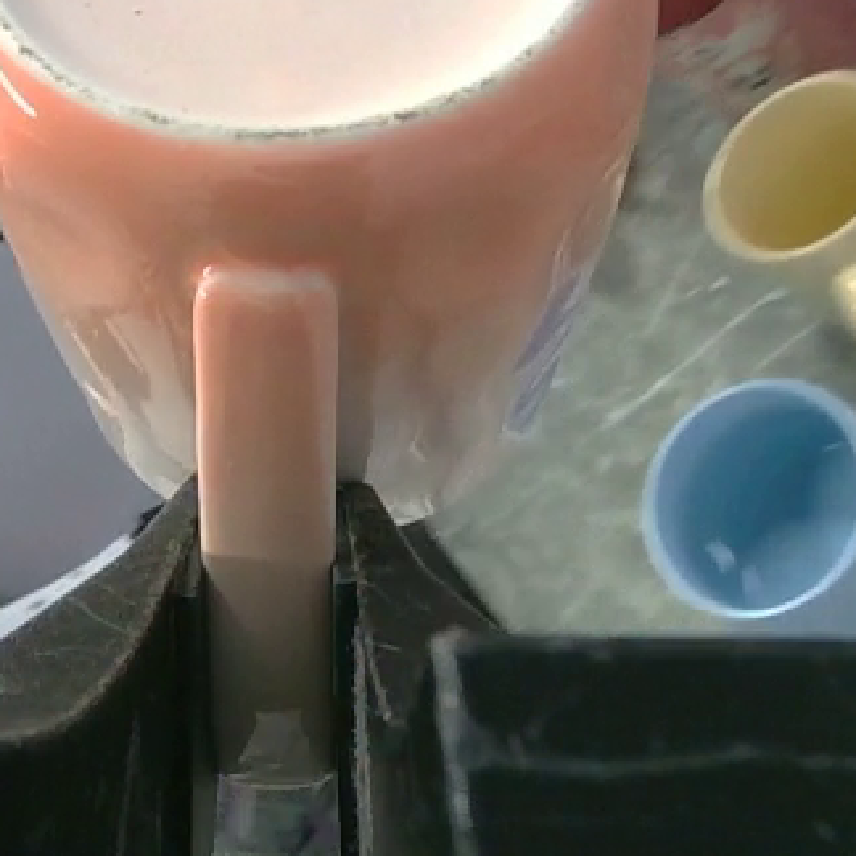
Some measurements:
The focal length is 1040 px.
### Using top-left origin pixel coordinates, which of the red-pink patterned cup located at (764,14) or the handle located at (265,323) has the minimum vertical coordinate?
The red-pink patterned cup

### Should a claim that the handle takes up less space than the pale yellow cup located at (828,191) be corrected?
No

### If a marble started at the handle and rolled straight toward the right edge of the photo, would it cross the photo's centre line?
Yes

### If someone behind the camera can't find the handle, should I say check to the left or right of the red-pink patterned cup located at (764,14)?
Left

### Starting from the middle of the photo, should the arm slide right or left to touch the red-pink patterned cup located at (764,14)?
Right

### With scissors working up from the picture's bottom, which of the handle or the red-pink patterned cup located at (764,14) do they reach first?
The handle

